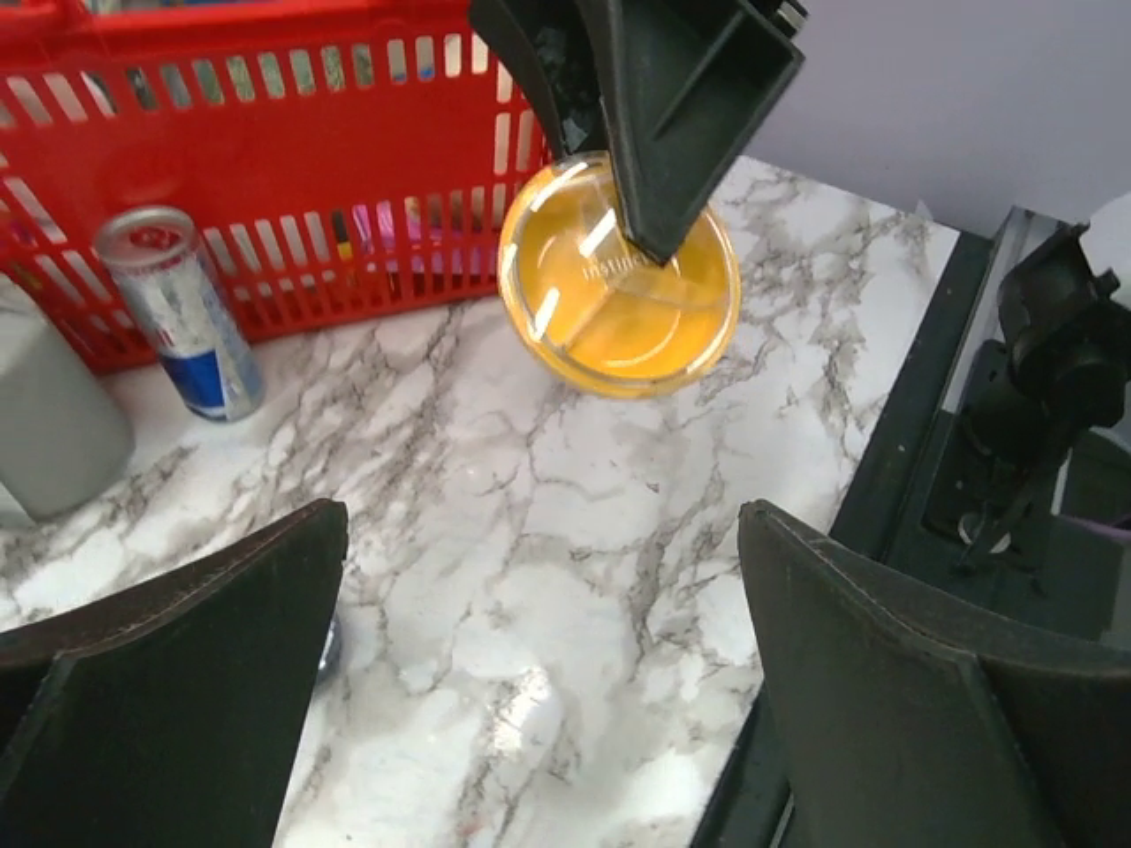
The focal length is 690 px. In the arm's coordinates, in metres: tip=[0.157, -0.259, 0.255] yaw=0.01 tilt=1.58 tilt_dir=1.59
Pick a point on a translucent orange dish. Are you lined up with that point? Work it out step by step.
Translucent orange dish: pixel (622, 325)
Going straight down, the gripper lands at: (544, 796)
Error right in the picture ≈ 0.022 m
Error up in the picture ≈ 0.075 m
Picture right, in the arm's axes = (cos(yaw), sin(yaw)) = (cos(0.01), sin(0.01)) = (1.000, 0.010)
Picture up, in the arm's axes = (-sin(yaw), cos(yaw)) = (-0.010, 1.000)
Move = error right × picture right + error up × picture up = 0.022 × (1.000, 0.010) + 0.075 × (-0.010, 1.000) = (0.021, 0.075) m
New position = tip + move = (0.157, -0.259) + (0.021, 0.075) = (0.178, -0.184) m
Length of the move = √(0.021² + 0.075²) = 0.078 m
Lined up (within 0.02 m)? 0.078 ≥ 0.02, so no
